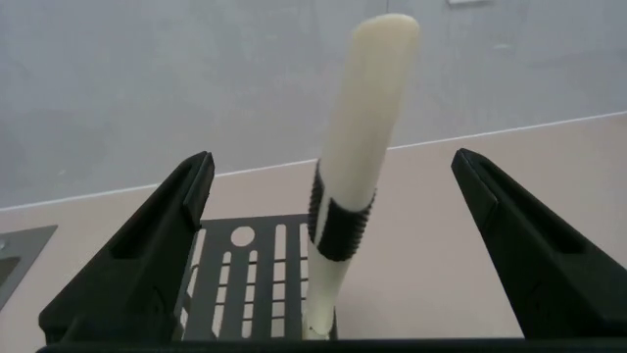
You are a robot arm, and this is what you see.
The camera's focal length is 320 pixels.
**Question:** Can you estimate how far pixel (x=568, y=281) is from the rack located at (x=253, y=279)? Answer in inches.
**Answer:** 6.3 inches

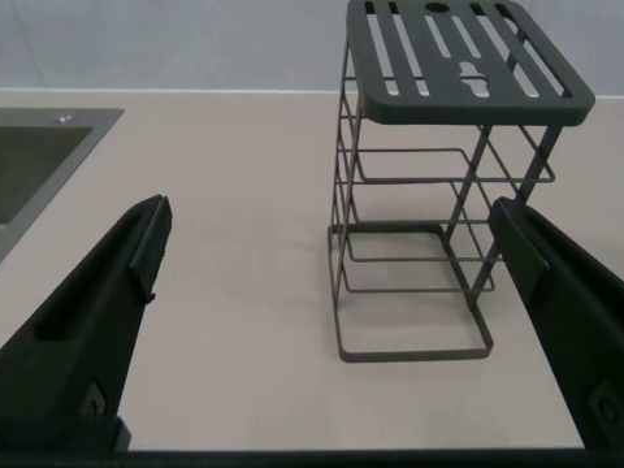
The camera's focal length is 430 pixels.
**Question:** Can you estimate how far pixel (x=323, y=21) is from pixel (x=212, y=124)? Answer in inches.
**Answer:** 9.0 inches

